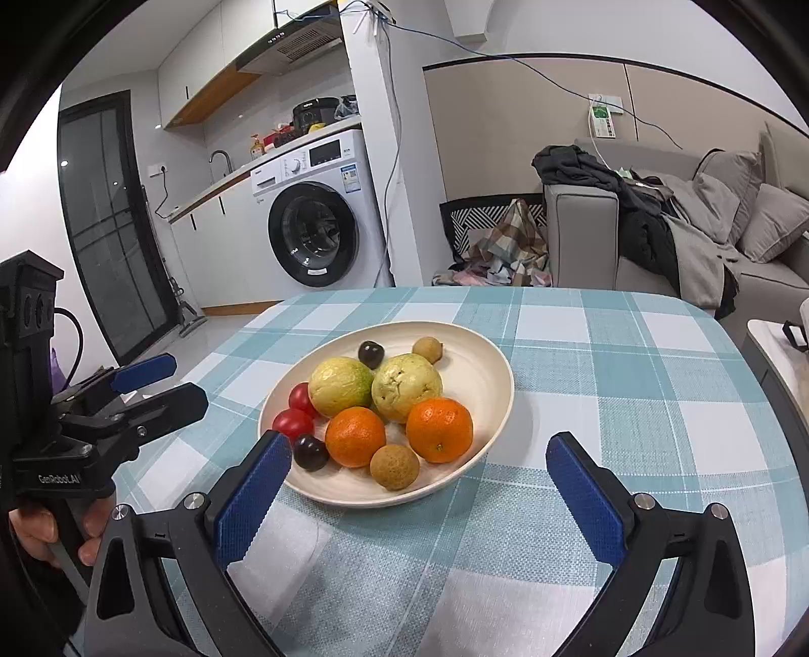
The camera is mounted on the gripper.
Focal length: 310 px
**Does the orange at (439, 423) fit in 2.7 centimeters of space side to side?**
No.

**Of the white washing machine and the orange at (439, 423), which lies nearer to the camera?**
orange

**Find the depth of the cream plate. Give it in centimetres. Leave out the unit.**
25

